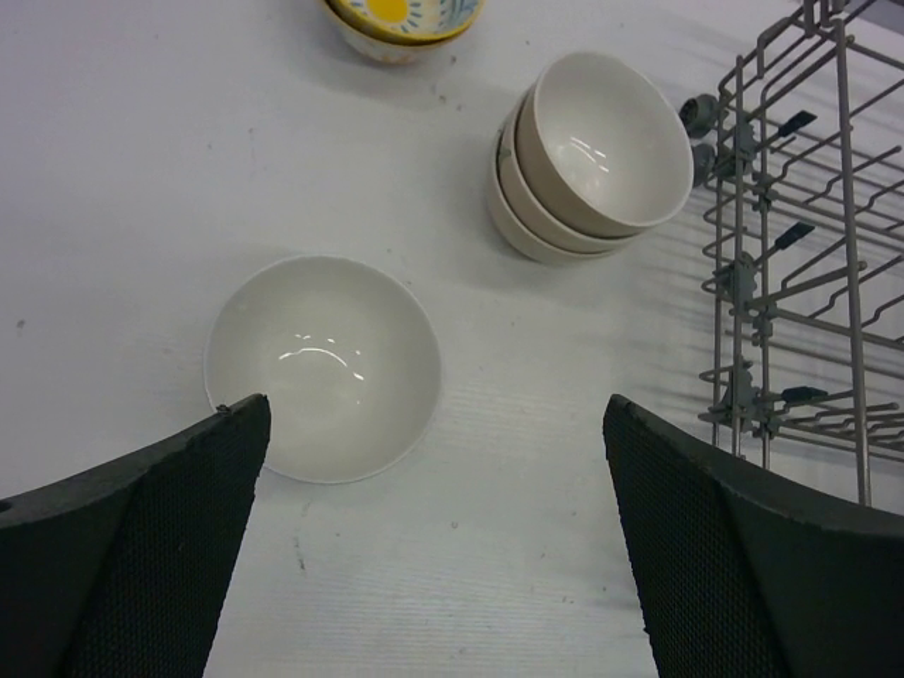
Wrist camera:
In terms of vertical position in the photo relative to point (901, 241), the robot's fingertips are further down.
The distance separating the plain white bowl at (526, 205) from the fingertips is 21 centimetres.
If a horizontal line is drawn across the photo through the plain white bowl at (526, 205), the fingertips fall below it.
